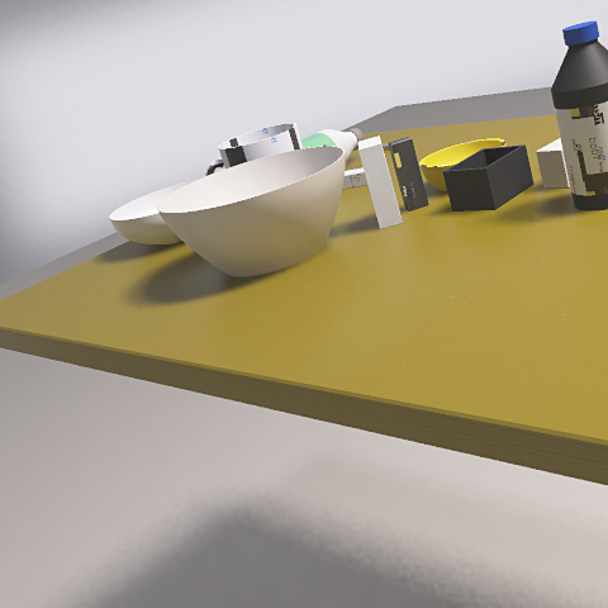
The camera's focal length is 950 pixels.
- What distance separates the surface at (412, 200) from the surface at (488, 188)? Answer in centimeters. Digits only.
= 11.1
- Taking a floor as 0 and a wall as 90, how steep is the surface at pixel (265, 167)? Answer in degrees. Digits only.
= 75
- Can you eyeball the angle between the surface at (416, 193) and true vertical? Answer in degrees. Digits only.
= 0
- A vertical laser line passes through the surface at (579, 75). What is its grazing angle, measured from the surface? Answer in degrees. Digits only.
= 35
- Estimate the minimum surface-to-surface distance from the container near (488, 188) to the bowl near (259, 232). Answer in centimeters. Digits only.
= 10.0
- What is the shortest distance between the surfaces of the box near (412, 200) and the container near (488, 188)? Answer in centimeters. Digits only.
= 4.8
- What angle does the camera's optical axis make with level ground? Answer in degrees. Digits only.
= 18
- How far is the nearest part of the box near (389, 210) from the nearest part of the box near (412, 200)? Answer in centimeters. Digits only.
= 0.9
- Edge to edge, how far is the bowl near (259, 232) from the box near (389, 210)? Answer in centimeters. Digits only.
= 1.5
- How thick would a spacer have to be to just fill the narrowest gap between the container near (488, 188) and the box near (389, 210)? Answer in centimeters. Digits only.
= 5.4
